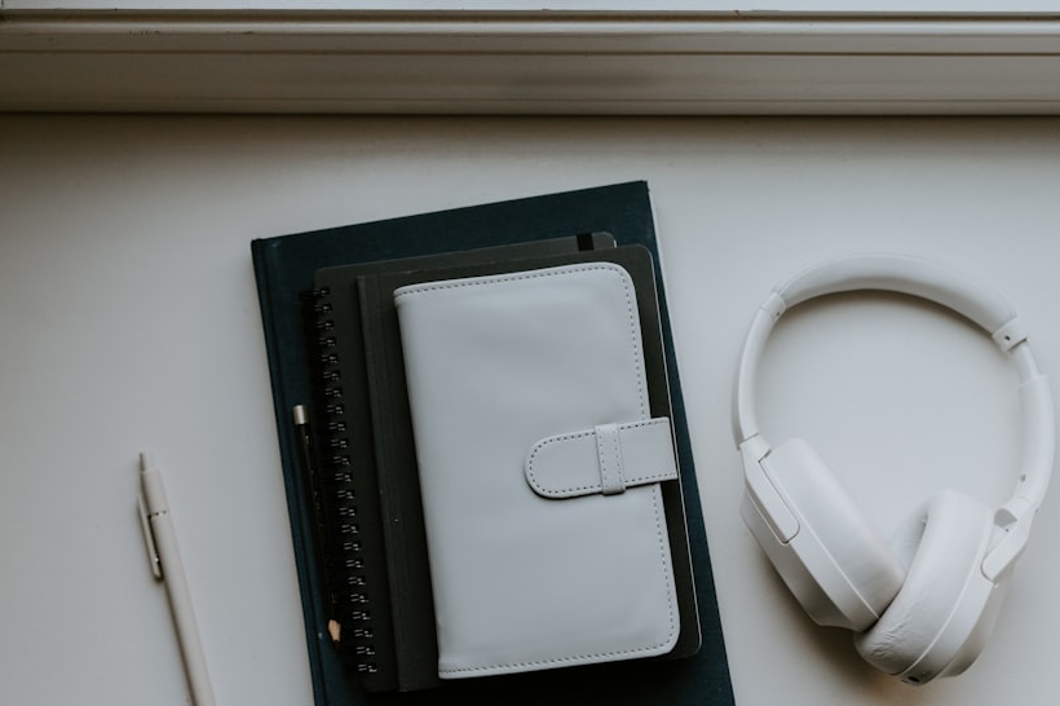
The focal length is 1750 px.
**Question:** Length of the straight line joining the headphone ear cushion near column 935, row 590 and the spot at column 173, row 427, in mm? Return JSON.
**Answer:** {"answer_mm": 380}

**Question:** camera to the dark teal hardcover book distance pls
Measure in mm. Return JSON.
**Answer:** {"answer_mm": 855}

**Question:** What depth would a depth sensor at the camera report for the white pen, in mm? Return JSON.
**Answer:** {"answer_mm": 858}

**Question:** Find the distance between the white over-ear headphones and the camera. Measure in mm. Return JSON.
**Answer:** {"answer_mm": 808}

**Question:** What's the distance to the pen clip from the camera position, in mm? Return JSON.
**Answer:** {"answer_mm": 862}

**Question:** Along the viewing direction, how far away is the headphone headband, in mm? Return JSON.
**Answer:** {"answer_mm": 880}

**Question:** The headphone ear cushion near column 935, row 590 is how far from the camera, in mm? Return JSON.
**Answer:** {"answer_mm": 802}

